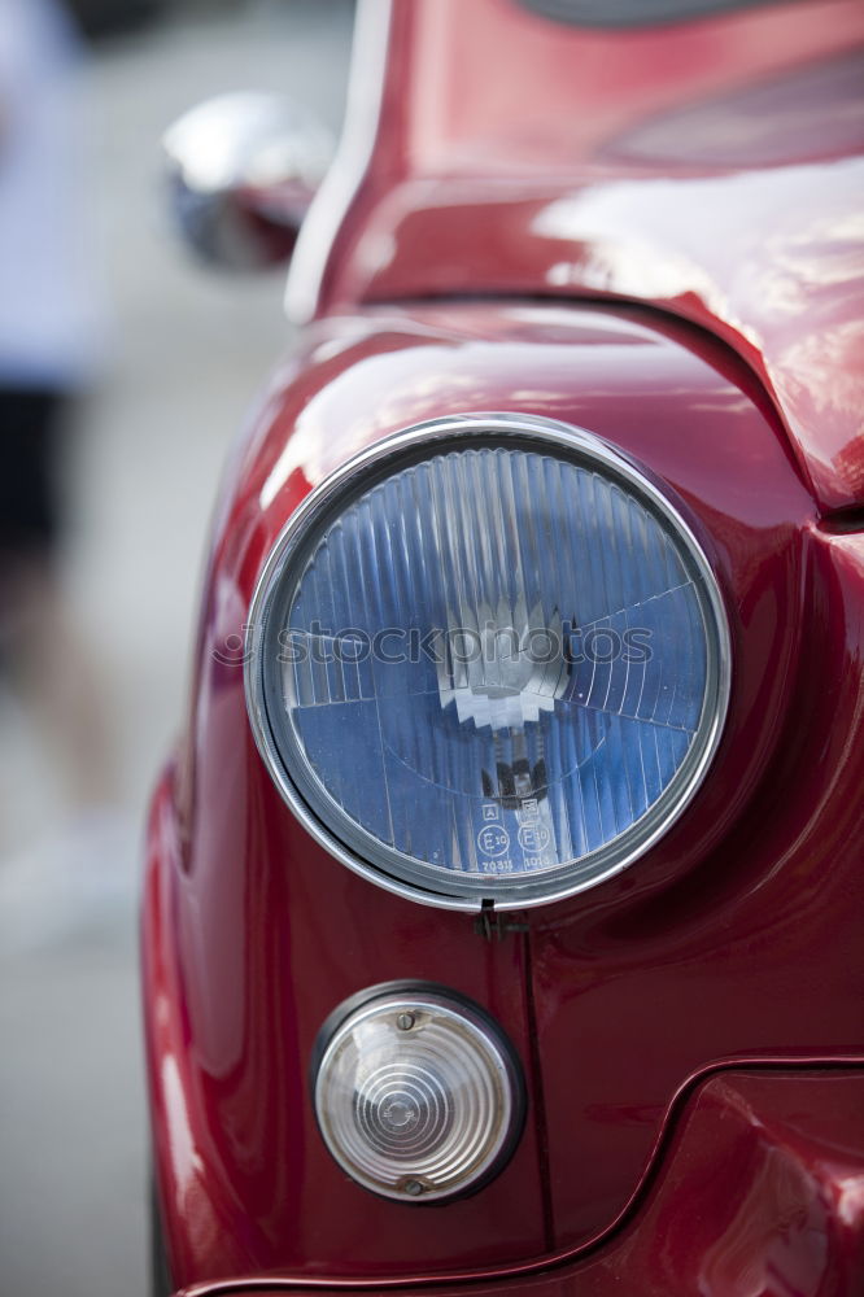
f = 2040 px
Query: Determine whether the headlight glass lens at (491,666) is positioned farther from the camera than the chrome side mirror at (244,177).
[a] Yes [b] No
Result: [b]
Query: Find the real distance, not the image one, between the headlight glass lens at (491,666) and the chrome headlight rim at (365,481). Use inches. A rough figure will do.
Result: 3 inches
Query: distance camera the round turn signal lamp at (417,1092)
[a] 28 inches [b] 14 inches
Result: [a]
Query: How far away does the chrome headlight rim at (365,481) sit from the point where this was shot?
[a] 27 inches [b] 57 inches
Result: [a]
